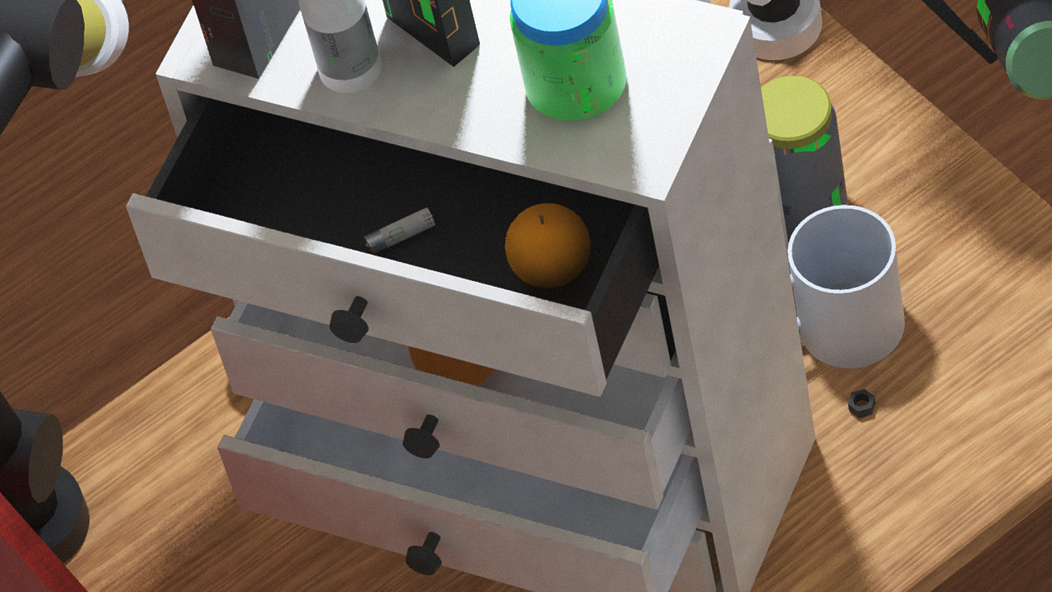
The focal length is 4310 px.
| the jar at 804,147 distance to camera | 11.3 feet |
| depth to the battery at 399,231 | 10.0 feet |
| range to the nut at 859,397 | 11.3 feet |
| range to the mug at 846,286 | 11.6 feet |
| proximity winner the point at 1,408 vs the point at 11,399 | The point at 1,408 |
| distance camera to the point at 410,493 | 10.6 feet |
